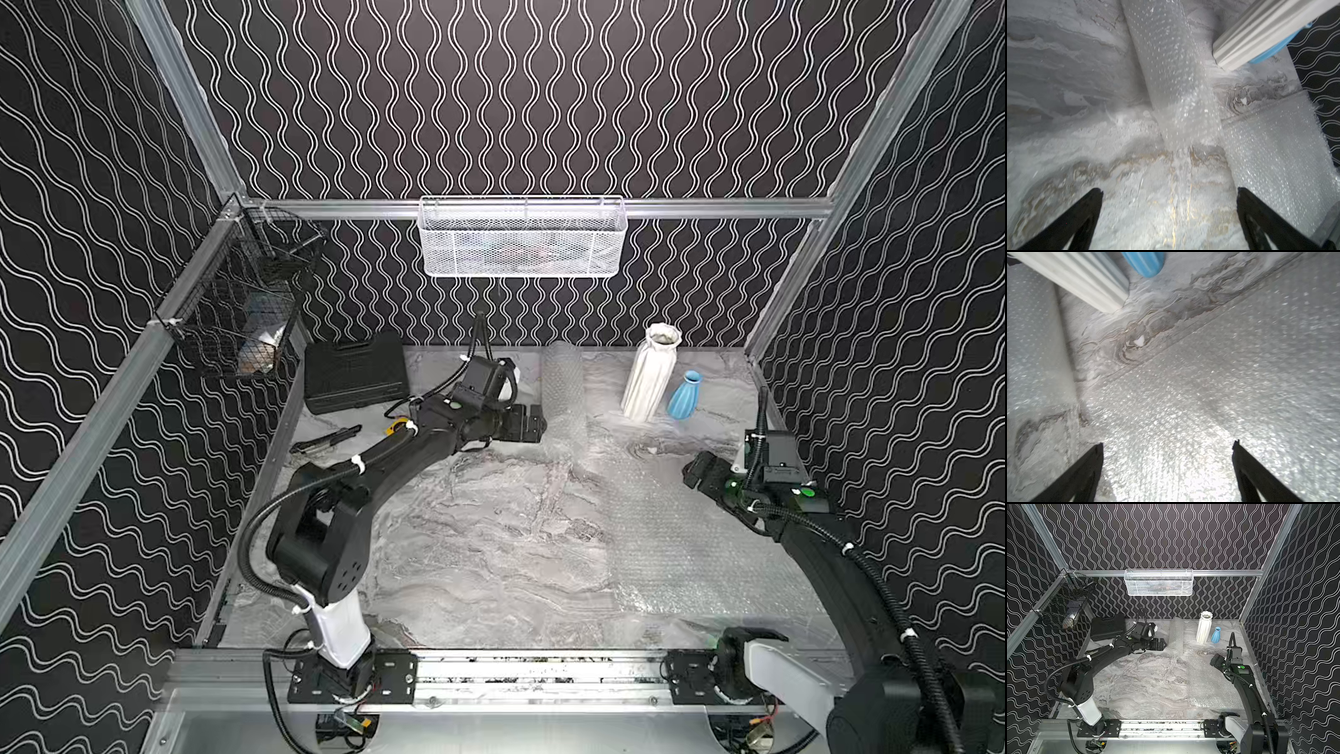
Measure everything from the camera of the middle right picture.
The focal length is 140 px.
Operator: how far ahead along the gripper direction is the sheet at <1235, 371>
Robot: Roughly 11 centimeters.
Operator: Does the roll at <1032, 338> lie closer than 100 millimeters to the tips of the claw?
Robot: No.
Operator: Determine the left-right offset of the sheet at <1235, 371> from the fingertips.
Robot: Right 9 centimeters.
